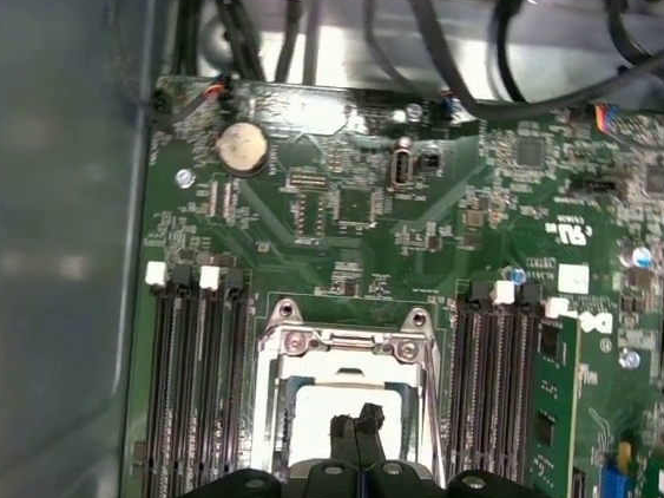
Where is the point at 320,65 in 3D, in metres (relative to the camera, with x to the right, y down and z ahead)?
(-0.005, -0.085, 0.215)

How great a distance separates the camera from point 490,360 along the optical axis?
196 mm

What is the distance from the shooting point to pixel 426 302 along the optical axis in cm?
20.0

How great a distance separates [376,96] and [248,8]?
0.078 meters

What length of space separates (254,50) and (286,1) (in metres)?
0.030

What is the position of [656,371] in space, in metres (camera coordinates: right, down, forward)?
(0.141, 0.053, 0.203)

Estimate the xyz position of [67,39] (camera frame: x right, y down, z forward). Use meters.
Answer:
(-0.077, -0.061, 0.132)

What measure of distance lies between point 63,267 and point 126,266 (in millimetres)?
47

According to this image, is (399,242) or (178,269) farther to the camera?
(399,242)

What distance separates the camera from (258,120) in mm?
198

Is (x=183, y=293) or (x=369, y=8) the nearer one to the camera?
(x=183, y=293)

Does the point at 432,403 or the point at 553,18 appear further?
the point at 553,18

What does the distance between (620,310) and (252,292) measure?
159mm

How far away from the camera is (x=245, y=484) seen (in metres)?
0.096

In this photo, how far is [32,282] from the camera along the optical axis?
0.124 m

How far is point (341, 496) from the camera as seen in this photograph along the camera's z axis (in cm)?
9.4

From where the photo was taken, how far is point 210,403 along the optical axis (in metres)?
0.192

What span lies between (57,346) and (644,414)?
0.759ft

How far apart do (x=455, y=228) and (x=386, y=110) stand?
0.059 m

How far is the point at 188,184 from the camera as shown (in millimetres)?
195

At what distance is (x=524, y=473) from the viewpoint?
0.634 ft
